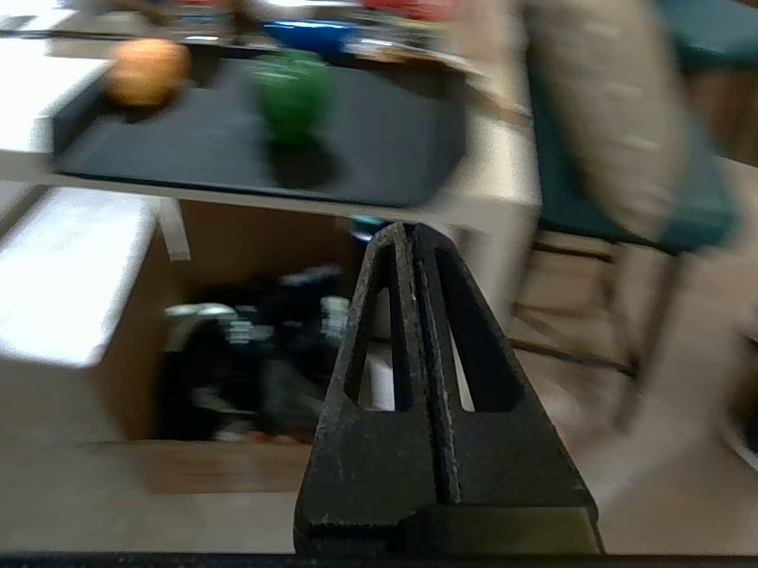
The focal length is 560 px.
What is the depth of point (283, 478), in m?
1.067
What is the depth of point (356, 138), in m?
0.562
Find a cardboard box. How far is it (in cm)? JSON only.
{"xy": [247, 242], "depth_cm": 129.7}
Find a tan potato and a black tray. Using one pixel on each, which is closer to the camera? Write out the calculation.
Tan potato: at (148, 70), depth ~ 59.7 cm
Black tray: at (382, 157), depth ~ 54.0 cm
Depths: 54.0 < 59.7
Closer: black tray
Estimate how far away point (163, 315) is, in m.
1.153
